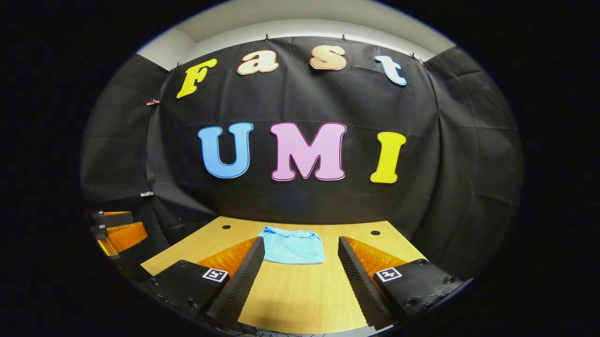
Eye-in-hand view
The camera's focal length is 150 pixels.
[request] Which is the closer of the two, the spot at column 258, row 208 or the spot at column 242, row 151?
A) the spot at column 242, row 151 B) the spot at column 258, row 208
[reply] A
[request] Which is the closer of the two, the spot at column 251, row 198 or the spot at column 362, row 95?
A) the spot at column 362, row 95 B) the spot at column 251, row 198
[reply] A
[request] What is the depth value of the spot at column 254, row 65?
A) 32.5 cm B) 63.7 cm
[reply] B
